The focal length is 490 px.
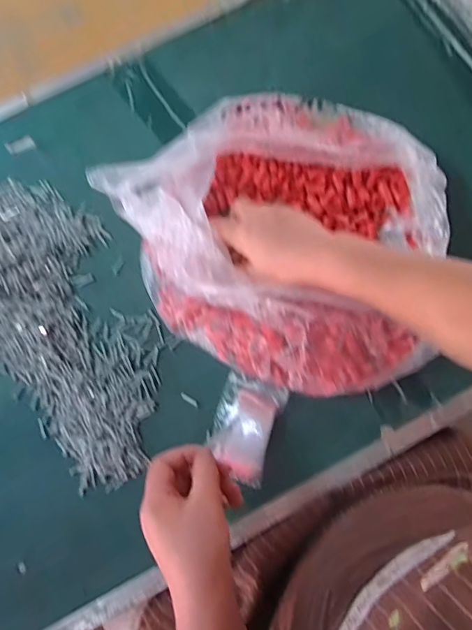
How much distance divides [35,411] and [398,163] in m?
0.481

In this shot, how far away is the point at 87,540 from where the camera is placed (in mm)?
506

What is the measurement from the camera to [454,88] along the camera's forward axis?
0.610 meters

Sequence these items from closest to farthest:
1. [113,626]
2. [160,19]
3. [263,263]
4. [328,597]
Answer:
[328,597], [263,263], [113,626], [160,19]

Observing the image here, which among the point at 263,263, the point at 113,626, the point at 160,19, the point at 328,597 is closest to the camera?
the point at 328,597

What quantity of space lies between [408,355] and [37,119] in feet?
1.759

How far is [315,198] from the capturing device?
0.559 m

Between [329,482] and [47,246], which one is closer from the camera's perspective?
[329,482]

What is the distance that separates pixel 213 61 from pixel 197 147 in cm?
21.4

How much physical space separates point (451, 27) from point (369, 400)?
1.623ft

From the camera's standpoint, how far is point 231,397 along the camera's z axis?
523 millimetres

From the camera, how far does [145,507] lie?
39.2cm

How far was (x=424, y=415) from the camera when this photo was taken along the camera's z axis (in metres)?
0.518

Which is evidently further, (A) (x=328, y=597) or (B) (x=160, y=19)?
(B) (x=160, y=19)

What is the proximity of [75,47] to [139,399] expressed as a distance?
164.8 centimetres

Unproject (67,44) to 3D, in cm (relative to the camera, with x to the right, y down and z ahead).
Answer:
(-58.9, -94.6, 171.2)

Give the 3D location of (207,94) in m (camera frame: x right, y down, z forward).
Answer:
(-0.037, -0.285, 0.634)

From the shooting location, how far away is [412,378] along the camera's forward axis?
525mm

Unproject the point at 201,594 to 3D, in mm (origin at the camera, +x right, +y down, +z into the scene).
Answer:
(-25, 203, 356)

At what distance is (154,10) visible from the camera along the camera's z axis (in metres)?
1.708

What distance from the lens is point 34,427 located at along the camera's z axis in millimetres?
526

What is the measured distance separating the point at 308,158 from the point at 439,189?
5.98 inches
